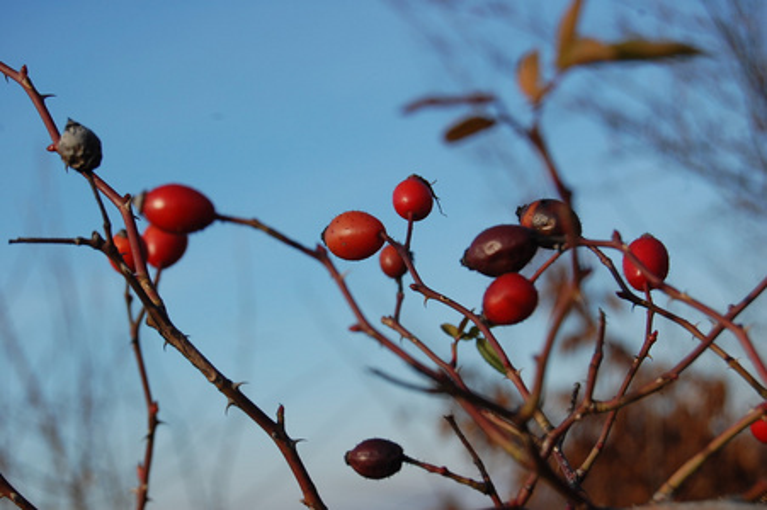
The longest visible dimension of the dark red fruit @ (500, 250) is 1.8 cm.
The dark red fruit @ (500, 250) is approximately 1.1 cm in width.
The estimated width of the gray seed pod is 1.0 cm.
